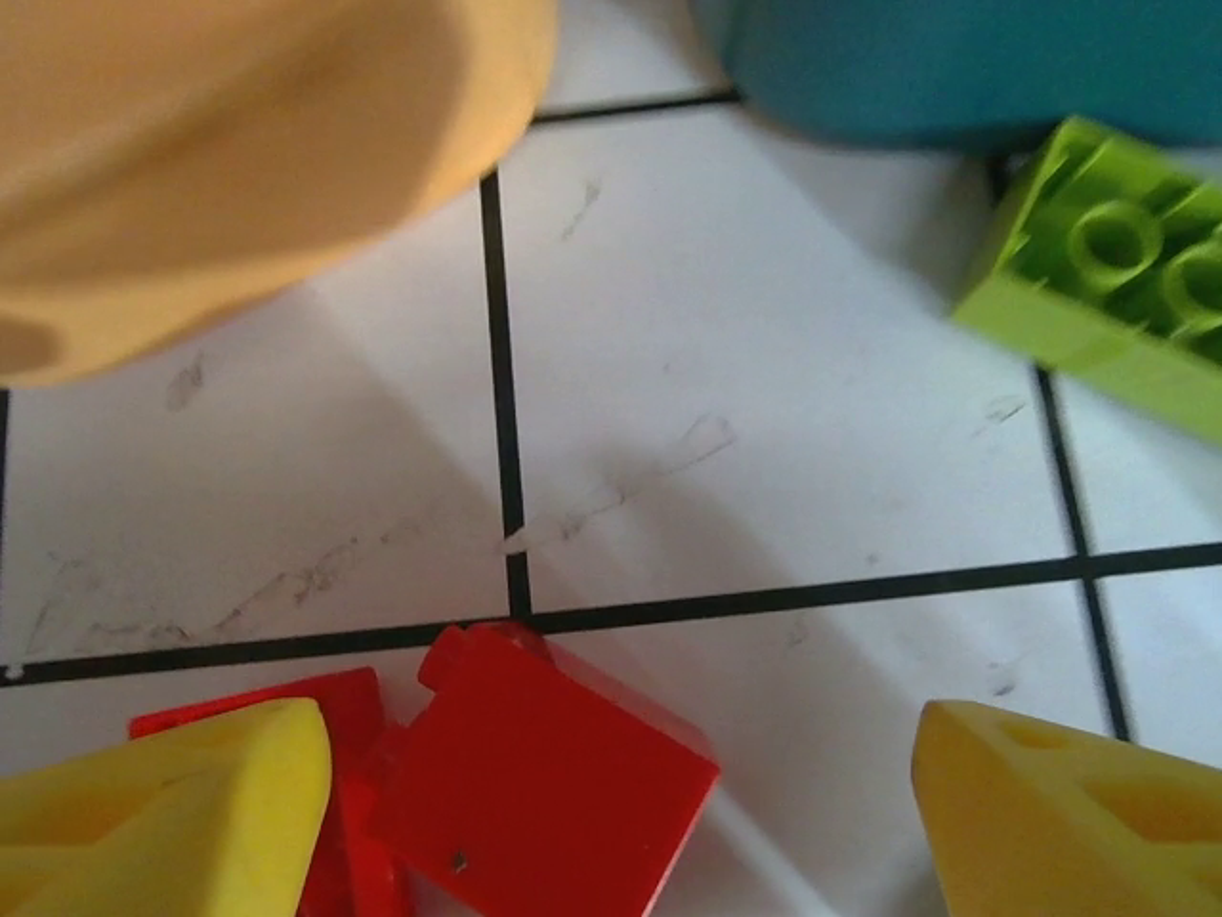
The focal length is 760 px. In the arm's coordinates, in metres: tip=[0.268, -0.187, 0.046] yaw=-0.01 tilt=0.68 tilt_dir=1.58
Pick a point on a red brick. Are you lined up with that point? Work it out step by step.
Red brick: pixel (545, 774)
Going straight down, the gripper lands at: (618, 731)
Gap right in the image: about -0.010 m
Gap up in the image: about -0.006 m
Image right, in the arm's axes = (cos(yaw), sin(yaw)) = (cos(-0.01), sin(-0.01)) = (1.000, -0.010)
Image up, in the arm's axes = (-sin(yaw), cos(yaw)) = (0.010, 1.000)
Move = gap right * image right + gap up * image up = -0.010 * (1.000, -0.010) + (-0.006) * (0.010, 1.000) = (-0.010, -0.006) m
New position = tip + move = (0.268, -0.187) + (-0.010, -0.006) = (0.258, -0.193) m
Distance to move = sqrt((-0.010)^2 + (-0.006)^2) = 0.012 m
Lined up (within 0.02 m)? 0.012 < 0.02, so yes
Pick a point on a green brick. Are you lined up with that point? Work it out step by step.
Green brick: pixel (1108, 268)
Going straight down, the gripper lands at: (618, 731)
Gap right in the image: about 0.079 m
Gap up in the image: about 0.071 m
Image right, in the arm's axes = (cos(yaw), sin(yaw)) = (cos(-0.01), sin(-0.01)) = (1.000, -0.010)
Image up, in the arm's axes = (-sin(yaw), cos(yaw)) = (0.010, 1.000)
Move = gap right * image right + gap up * image up = 0.079 * (1.000, -0.010) + 0.071 * (0.010, 1.000) = (0.080, 0.070) m
New position = tip + move = (0.268, -0.187) + (0.080, 0.070) = (0.348, -0.117) m
Distance to move = sqrt(0.080^2 + 0.070^2) = 0.106 m
Lined up (within 0.02 m)? 0.106 >= 0.02, so no
